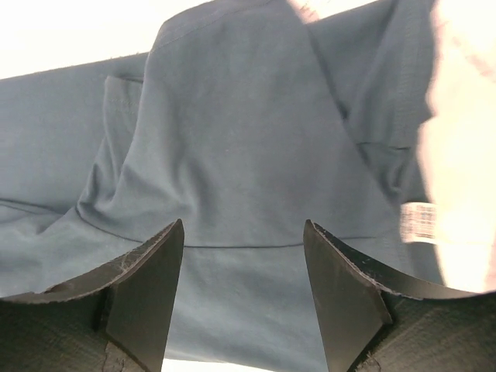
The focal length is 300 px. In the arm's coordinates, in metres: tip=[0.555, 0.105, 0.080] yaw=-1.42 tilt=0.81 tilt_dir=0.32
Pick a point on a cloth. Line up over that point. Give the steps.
Cloth: at (266, 122)
Spot straight below the gripper: (260, 209)
Gap right in the image ≈ 0.004 m
Gap up in the image ≈ 0.060 m
Image right, in the arm's axes = (cos(yaw), sin(yaw)) = (cos(-1.42), sin(-1.42)) = (0.150, -0.989)
Image up, in the arm's axes = (-sin(yaw), cos(yaw)) = (0.989, 0.150)
Move = gap right × image right + gap up × image up = 0.004 × (0.150, -0.989) + 0.060 × (0.989, 0.150) = (0.060, 0.005) m
New position = tip + move = (0.555, 0.105) + (0.060, 0.005) = (0.615, 0.110) m
Distance to move = √(0.060² + 0.005²) = 0.060 m
Lined up before the move (within 0.02 m)? 0.060 ≥ 0.02, so no
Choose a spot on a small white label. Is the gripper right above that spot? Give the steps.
Small white label: at (417, 228)
Spot straight below the gripper: (260, 209)
Gap right in the image ≈ 0.104 m
Gap up in the image ≈ -0.011 m
Image right, in the arm's axes = (cos(yaw), sin(yaw)) = (cos(-1.42), sin(-1.42)) = (0.150, -0.989)
Image up, in the arm's axes = (-sin(yaw), cos(yaw)) = (0.989, 0.150)
Move = gap right × image right + gap up × image up = 0.104 × (0.150, -0.989) + (-0.011) × (0.989, 0.150) = (0.005, -0.105) m
New position = tip + move = (0.555, 0.105) + (0.005, -0.105) = (0.560, 0.000) m
Distance to move = √(0.005² + (-0.105)²) = 0.105 m
Lined up (within 0.02 m)? 0.105 ≥ 0.02, so no
